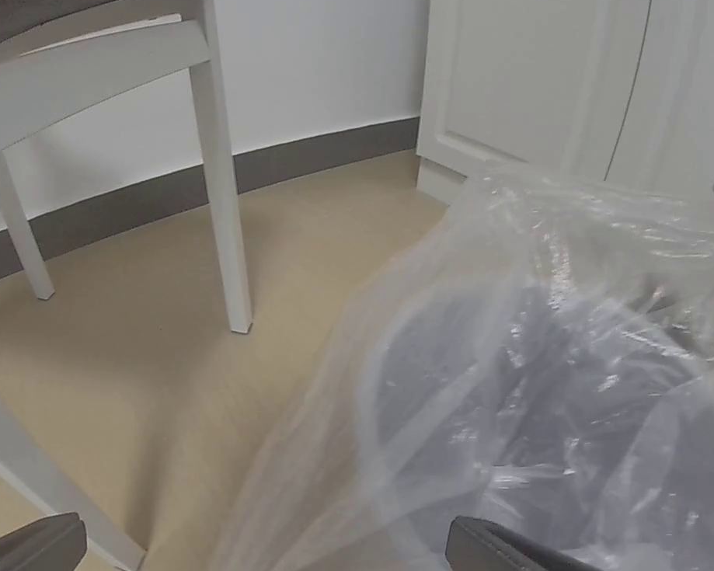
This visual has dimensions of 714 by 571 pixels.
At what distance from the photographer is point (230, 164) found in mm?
408

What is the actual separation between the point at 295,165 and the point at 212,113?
0.594 metres

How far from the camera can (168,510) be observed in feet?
1.072

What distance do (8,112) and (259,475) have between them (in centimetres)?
37.3

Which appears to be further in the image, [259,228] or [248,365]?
[259,228]

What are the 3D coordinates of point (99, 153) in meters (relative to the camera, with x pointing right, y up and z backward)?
(-0.463, 0.259, -0.628)

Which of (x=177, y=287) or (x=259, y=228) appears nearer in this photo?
(x=177, y=287)

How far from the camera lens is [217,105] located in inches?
14.17

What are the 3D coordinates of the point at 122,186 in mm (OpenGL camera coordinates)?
(-448, 205, -689)

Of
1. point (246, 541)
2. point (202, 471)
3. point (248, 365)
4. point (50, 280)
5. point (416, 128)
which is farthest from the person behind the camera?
point (416, 128)

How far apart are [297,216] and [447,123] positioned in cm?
35.9

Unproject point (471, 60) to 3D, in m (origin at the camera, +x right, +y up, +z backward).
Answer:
(0.224, 0.412, -0.705)

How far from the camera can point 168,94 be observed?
66.8 cm

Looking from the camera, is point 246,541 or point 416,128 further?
point 416,128

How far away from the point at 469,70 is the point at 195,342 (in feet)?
2.230

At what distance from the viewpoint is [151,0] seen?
0.939ft

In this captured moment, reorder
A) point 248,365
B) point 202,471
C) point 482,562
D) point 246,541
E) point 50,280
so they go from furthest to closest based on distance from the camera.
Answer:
1. point 50,280
2. point 248,365
3. point 202,471
4. point 246,541
5. point 482,562

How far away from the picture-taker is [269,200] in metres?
0.860

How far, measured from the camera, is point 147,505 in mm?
326

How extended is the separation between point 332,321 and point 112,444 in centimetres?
33.6

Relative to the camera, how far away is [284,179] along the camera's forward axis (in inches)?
37.08

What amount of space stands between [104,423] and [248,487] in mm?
196

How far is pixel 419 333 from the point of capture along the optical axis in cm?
24.3
